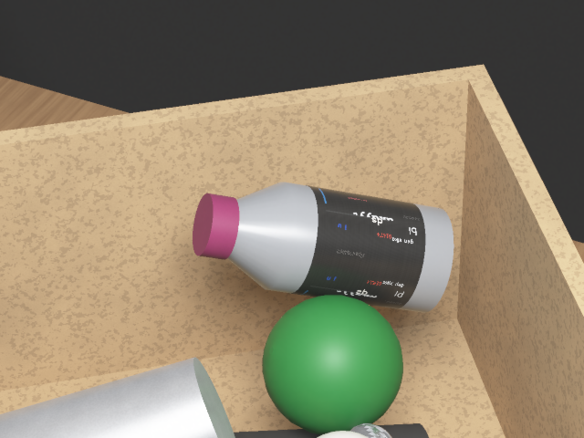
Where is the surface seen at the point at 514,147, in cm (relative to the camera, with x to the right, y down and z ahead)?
(10.9, -3.5, 89.3)

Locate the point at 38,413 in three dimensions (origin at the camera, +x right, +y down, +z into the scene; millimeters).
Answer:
(-100, 77, 722)

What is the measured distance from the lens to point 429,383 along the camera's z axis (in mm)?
1005

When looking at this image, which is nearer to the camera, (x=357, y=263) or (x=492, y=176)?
(x=357, y=263)

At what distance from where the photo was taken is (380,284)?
86.9 cm

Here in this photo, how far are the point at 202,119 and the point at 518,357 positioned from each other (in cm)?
19.9

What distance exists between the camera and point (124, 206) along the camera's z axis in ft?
3.10

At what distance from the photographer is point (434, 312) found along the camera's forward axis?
3.405 feet

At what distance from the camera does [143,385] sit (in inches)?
28.31

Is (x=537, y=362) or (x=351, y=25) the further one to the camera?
(x=351, y=25)

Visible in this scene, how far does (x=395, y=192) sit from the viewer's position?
975mm

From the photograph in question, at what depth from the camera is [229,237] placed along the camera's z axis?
85.1 cm

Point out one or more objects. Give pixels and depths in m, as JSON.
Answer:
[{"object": "bottle", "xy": [331, 244], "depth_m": 0.855}]

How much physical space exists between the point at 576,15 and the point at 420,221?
1.71 m

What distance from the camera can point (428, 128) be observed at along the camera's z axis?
952 mm

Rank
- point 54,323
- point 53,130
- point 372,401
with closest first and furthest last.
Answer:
point 372,401, point 53,130, point 54,323

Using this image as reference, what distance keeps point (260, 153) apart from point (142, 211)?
0.225 feet

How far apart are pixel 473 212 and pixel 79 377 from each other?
237 millimetres
